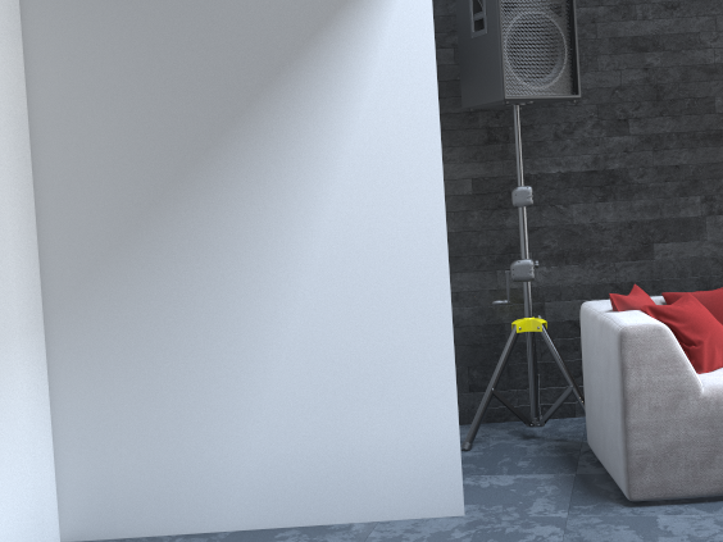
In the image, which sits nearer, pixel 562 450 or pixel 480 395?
pixel 562 450

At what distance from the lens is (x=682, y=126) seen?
18.8 feet

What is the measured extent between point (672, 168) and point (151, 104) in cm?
283

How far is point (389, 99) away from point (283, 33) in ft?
1.50

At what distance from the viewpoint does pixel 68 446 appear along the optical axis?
4.33 m

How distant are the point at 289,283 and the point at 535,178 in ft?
6.55

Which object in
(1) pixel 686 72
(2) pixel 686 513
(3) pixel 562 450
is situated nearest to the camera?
(2) pixel 686 513

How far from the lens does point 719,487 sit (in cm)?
419

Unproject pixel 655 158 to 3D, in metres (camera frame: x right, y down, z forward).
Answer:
(1.51, -0.58, 5.76)

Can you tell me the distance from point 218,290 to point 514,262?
5.53 ft

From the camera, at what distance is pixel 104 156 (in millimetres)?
4246

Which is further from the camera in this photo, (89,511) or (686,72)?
(686,72)

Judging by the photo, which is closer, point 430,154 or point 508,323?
point 430,154

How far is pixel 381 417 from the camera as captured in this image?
428cm

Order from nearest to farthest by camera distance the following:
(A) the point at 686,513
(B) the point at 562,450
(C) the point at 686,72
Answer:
(A) the point at 686,513 → (B) the point at 562,450 → (C) the point at 686,72

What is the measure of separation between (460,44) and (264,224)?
5.62 ft

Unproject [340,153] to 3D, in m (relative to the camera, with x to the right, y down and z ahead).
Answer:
(-0.08, -0.44, 4.21)

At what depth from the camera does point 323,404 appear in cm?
428

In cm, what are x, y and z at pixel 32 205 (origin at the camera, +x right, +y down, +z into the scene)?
(-121, -24, 425)

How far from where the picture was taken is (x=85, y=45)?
4218 mm

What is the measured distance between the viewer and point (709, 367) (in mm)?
4445

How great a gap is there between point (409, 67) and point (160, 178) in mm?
1009

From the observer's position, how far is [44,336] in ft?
14.1
